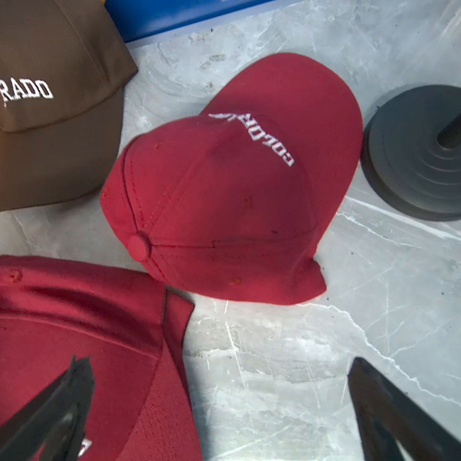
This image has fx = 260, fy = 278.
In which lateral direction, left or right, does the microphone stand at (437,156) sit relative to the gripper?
Right
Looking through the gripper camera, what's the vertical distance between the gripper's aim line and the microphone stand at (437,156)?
4.1 cm up
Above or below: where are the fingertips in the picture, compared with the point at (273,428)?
Above
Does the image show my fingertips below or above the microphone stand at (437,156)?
Below
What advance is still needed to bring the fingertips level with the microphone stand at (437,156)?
About 14.9 cm
